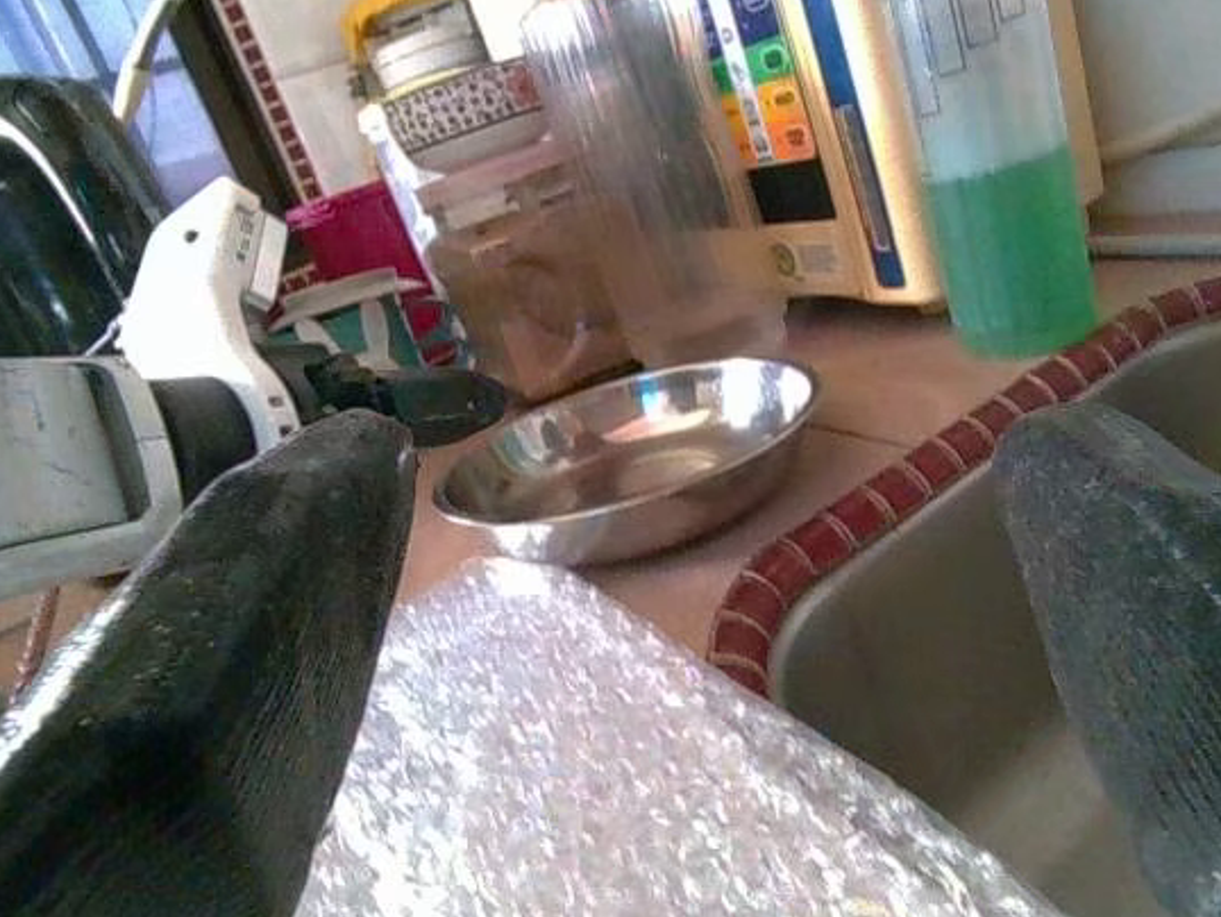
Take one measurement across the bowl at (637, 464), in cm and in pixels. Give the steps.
Real size ≈ 13.9 cm
Edges: (449, 521), (808, 414)
Size in the image = sqrt((808 - 449)^2 + (521 - 414)^2) = 375 px
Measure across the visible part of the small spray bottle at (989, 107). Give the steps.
Real size ≈ 5.3 cm
Edges: (918, 121), (1059, 94)
Size in the image = sqrt((1059 - 918)^2 + (121 - 94)^2) = 144 px
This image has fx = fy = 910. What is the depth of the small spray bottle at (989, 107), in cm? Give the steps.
Distance = focal length * real size / size in the image = 910 * 5.3 / 144 = 33.5 cm
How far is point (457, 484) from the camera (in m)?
0.385
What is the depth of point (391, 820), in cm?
21.5
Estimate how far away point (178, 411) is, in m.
0.252
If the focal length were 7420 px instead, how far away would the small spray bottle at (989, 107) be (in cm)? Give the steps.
Distance = focal length * real size / size in the image = 7420 * 5.3 / 144 = 273.1 cm
